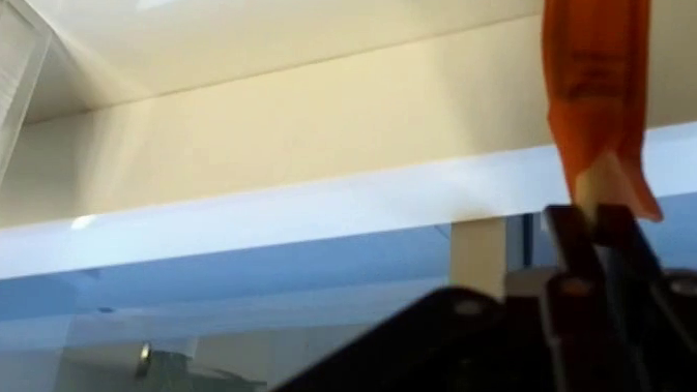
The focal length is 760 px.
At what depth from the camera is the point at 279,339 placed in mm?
1068

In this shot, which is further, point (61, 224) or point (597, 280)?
point (61, 224)

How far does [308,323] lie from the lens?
85.6 cm

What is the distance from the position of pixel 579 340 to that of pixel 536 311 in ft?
0.076

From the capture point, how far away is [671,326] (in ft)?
0.370

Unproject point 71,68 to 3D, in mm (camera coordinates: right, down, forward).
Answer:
(-209, -98, 614)

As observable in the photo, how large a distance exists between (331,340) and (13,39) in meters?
0.585

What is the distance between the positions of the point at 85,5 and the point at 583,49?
0.452 meters

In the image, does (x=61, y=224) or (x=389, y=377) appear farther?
(x=61, y=224)

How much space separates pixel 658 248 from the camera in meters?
0.599

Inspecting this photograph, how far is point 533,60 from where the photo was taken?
1.575 feet

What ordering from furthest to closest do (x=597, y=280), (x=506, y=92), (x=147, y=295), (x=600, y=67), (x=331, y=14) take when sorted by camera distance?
1. (x=147, y=295)
2. (x=331, y=14)
3. (x=506, y=92)
4. (x=600, y=67)
5. (x=597, y=280)

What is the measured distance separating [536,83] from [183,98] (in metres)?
0.288

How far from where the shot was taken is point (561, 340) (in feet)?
0.338

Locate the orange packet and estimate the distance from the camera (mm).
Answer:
(600, 7), 164 mm

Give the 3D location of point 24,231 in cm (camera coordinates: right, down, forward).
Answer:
(-25.9, 2.8, 65.7)

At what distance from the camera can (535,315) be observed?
0.124 metres

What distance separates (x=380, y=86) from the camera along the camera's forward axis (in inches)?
20.91
